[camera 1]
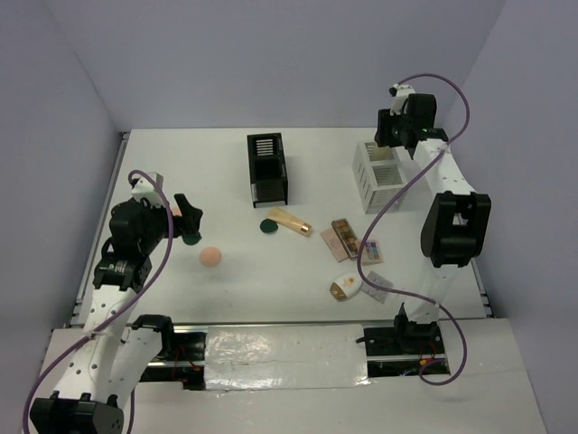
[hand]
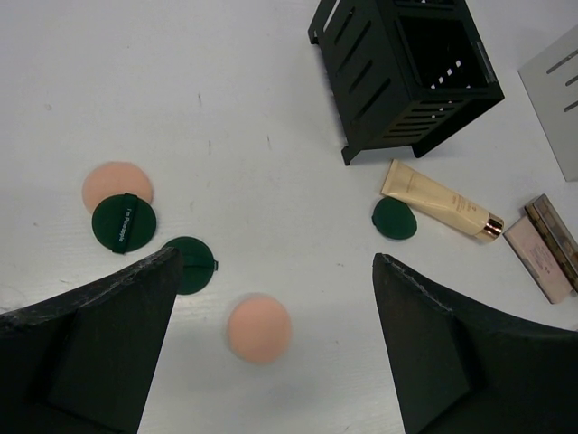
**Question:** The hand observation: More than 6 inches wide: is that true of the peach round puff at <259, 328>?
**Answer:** No.

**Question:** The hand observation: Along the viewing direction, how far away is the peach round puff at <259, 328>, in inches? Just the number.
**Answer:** 12.9

